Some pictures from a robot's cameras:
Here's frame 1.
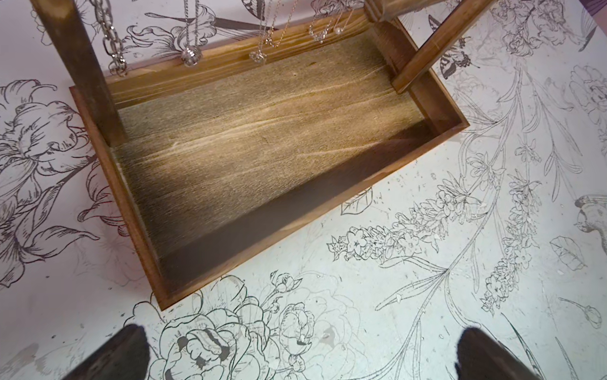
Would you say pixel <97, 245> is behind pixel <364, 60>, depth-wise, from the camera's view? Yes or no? No
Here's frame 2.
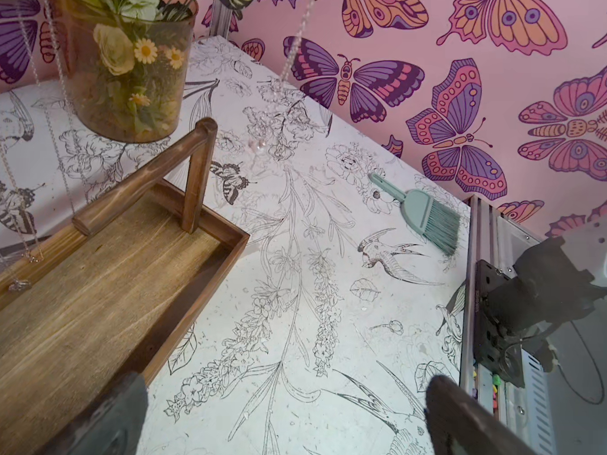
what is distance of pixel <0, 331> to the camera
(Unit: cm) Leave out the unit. 24.5
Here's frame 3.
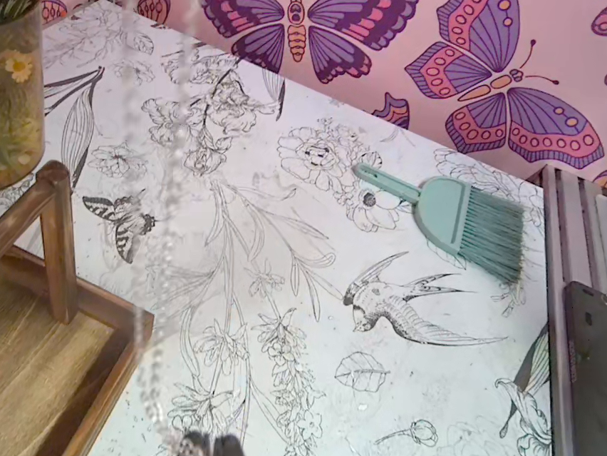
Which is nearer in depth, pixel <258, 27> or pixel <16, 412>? pixel <16, 412>
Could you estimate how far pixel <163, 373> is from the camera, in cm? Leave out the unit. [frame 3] 37.5
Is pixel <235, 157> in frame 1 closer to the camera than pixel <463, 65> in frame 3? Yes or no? Yes
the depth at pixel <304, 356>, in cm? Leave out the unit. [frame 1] 24.1
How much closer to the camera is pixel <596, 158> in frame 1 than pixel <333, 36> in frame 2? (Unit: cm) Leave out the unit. 24.9
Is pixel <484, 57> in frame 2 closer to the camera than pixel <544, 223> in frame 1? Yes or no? No
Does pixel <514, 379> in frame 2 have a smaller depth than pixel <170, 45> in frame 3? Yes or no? Yes
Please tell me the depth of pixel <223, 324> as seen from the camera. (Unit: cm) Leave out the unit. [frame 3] 41.9
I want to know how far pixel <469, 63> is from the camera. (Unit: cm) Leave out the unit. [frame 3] 67.3
